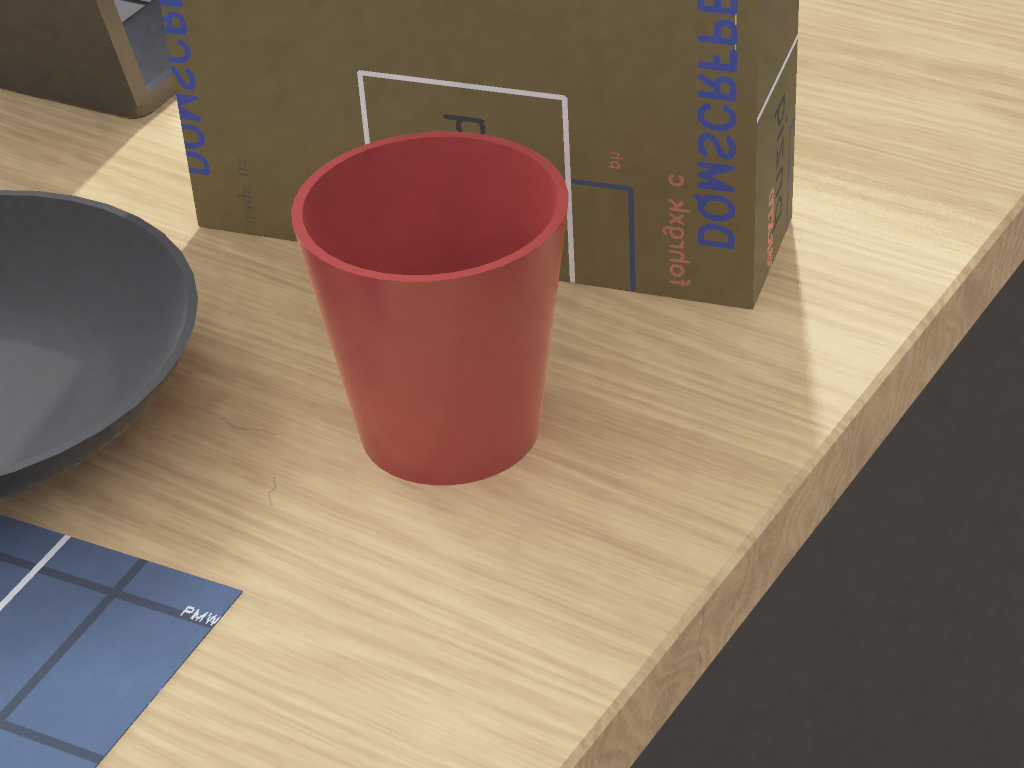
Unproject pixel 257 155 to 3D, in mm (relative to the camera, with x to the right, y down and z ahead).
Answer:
(-84, -76, 700)

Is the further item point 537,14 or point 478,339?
point 537,14

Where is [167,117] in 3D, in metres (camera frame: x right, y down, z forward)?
(-0.129, -0.100, 0.790)

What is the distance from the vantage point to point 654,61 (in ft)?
2.064

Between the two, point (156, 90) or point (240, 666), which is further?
point (156, 90)

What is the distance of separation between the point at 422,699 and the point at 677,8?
216 millimetres

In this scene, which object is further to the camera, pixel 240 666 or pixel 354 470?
pixel 354 470

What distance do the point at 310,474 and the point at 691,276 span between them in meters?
0.141

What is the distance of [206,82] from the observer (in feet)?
2.261

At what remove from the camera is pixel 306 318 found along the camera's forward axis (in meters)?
0.682

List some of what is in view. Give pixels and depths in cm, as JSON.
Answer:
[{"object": "cup", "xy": [444, 335], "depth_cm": 56.9}]

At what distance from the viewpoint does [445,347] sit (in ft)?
1.877

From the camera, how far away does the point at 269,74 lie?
2.227ft

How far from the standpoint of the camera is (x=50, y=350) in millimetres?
668

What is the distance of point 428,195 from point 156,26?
246mm

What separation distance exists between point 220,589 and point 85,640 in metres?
0.039

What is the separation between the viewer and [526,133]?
660 mm

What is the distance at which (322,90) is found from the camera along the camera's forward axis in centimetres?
67.6
